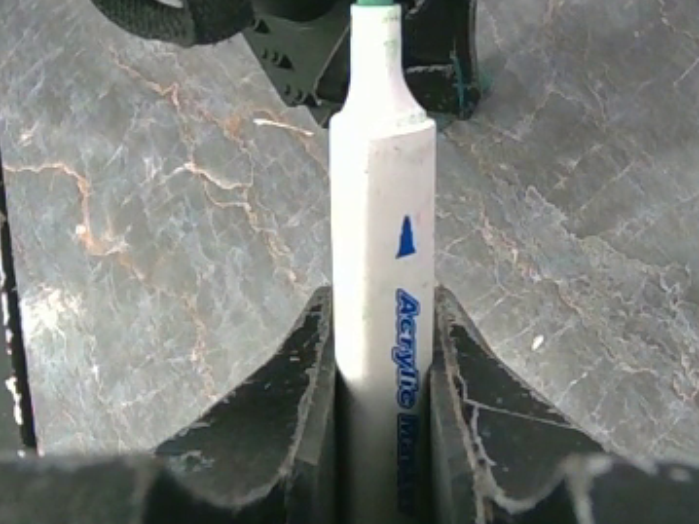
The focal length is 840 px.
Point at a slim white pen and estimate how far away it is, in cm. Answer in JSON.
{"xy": [380, 168], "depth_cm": 9.7}
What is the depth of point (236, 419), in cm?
8.8
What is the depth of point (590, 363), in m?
0.292
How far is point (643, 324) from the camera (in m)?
0.290
